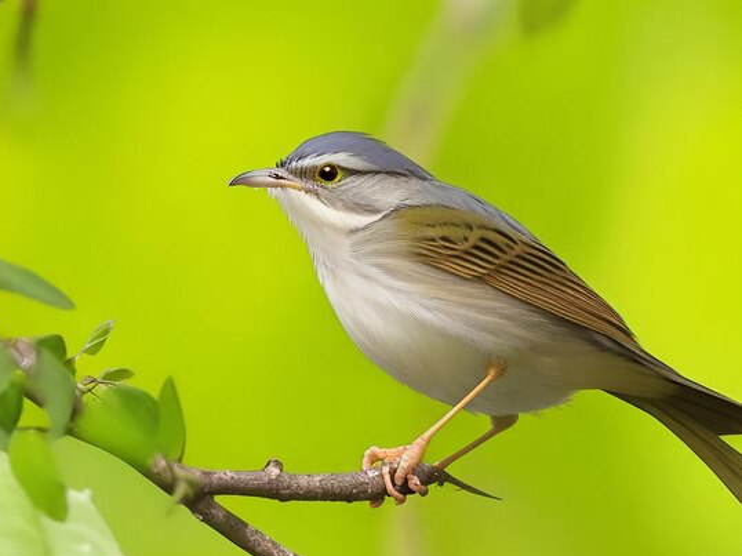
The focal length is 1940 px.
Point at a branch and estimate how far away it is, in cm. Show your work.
Pixel: (293, 482)
Opposite edges: (149, 476), (497, 498)
Apparent span = √((497 − 149)² + (498 − 476)²) = 349 px
Actual span ≈ 7.4 cm
Depth = focal length × actual span / apparent span = 1940 × 7.4 / 349 = 41.1 cm
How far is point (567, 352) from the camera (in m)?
0.535
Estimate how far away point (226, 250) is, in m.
0.614
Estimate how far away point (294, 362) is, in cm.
61.5
